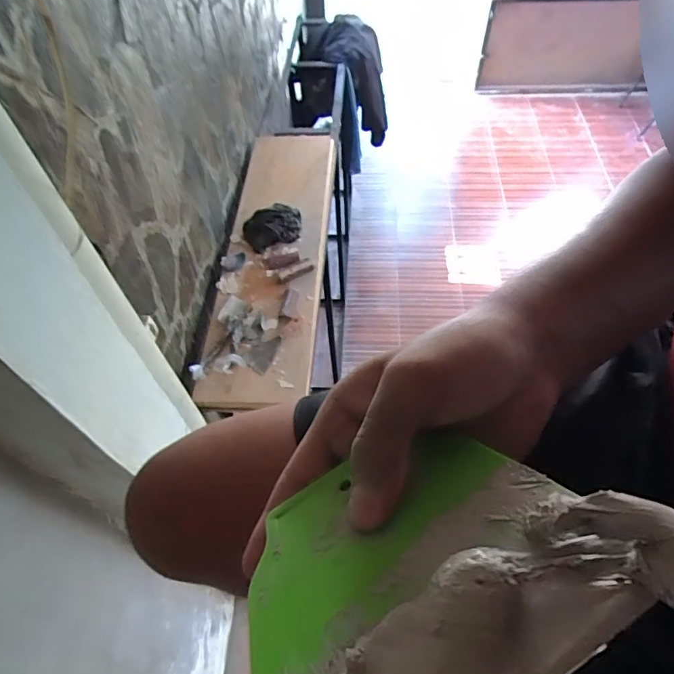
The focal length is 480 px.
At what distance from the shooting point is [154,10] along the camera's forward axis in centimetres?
103.6

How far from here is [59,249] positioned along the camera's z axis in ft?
1.923

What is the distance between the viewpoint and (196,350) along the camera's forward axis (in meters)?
1.401

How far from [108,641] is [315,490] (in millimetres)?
1183

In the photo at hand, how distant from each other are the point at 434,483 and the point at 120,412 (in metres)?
0.690

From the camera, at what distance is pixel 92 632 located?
1.010 meters

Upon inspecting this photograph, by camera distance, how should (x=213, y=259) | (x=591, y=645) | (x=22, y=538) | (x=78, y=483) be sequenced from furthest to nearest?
(x=213, y=259)
(x=78, y=483)
(x=22, y=538)
(x=591, y=645)

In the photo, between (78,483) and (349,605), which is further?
(78,483)

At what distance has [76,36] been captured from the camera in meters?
0.790

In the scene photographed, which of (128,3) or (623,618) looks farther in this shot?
(128,3)

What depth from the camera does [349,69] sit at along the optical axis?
8.115ft

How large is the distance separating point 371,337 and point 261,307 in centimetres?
157.3

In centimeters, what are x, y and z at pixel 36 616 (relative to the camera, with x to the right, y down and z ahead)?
(-52.4, 48.7, 83.8)

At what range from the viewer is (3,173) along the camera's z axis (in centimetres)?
48.8

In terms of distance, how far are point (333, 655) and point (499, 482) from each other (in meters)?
0.077

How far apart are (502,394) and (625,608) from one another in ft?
0.273

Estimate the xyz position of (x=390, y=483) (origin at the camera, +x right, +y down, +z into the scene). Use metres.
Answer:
(0.019, 0.052, 0.171)

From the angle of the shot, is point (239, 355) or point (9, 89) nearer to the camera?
point (9, 89)

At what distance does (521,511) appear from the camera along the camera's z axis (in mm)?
158

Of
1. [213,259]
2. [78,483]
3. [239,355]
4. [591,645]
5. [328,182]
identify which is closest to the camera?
[591,645]

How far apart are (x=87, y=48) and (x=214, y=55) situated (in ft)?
2.567

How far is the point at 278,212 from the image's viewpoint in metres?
1.555

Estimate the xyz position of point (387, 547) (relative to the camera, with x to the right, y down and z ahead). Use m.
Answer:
(0.017, 0.072, 0.164)
